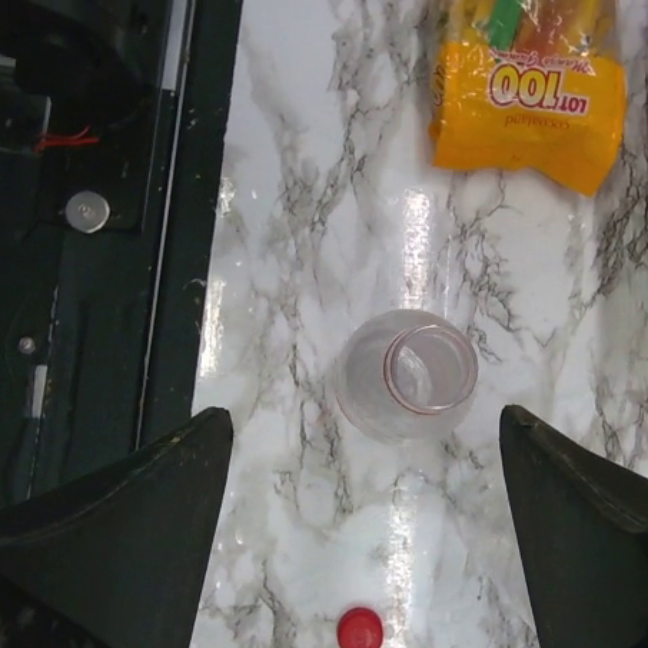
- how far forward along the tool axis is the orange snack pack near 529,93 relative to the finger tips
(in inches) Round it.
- 11 inches or so.
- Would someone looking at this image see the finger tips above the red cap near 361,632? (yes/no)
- Yes.
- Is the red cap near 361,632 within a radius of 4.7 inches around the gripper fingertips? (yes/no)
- no
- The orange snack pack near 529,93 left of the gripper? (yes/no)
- no
